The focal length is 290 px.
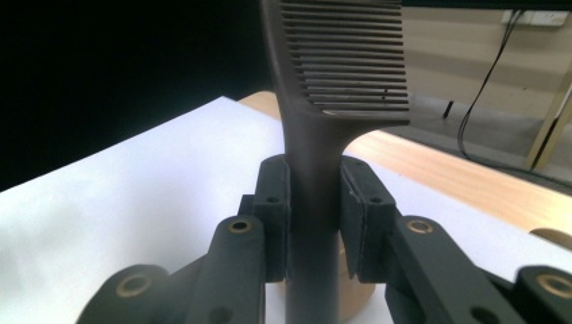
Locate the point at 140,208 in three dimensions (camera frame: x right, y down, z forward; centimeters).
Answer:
(-17.5, 5.6, 35.5)

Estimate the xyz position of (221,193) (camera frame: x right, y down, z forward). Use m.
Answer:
(-0.077, 0.038, 0.359)

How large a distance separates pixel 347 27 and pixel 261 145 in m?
0.349

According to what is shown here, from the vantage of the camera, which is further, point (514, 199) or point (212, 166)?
point (212, 166)

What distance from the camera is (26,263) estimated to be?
12.00 inches

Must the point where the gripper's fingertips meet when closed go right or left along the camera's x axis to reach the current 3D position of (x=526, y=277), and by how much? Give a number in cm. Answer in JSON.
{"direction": "right", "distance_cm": 3.8}

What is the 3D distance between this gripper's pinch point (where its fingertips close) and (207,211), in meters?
0.250

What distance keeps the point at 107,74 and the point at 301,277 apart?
0.727 metres

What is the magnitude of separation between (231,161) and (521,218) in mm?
345

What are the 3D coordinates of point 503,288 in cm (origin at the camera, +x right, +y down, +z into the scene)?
(4.7, 2.7, 6.2)

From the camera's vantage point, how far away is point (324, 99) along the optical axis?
0.291 ft

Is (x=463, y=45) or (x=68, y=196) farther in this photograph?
(x=463, y=45)

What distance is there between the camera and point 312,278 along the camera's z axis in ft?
0.308

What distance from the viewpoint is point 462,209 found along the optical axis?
0.962ft

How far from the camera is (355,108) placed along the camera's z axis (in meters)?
0.088

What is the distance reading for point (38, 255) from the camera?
0.312m

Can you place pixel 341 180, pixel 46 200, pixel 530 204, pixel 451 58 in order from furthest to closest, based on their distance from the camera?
pixel 451 58 > pixel 46 200 > pixel 530 204 > pixel 341 180

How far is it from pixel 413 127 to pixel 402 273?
1784 mm

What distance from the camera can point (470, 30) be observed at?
114.7 cm

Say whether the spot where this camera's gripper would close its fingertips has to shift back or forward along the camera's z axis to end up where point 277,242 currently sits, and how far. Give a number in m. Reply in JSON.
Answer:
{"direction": "back", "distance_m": 0.036}

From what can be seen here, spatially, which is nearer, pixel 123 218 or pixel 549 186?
pixel 123 218

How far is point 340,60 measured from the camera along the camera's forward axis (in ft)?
0.301

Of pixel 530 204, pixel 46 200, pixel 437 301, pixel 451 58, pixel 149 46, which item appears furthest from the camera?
pixel 451 58

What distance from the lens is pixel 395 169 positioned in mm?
387

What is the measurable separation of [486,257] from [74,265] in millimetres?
391

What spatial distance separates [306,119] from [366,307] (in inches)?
7.80

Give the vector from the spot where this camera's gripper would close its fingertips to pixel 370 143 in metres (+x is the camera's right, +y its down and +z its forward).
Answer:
(0.120, -0.037, 0.329)
